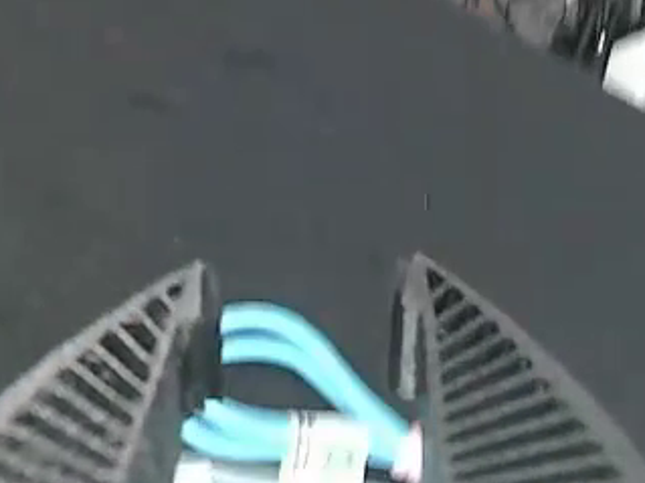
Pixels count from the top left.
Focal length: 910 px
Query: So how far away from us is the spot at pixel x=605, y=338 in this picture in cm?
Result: Approximately 37.1 cm.
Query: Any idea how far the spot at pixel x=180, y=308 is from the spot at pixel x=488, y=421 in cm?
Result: About 4.2 cm.
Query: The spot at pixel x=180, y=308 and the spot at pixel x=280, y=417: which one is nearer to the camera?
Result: That's the spot at pixel x=180, y=308.
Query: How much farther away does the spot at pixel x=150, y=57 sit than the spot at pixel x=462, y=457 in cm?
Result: It's 27.3 cm deeper.
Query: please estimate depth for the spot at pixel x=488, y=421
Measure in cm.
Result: Depth: 9.9 cm.
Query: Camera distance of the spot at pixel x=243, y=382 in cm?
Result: Maybe 32.1 cm.
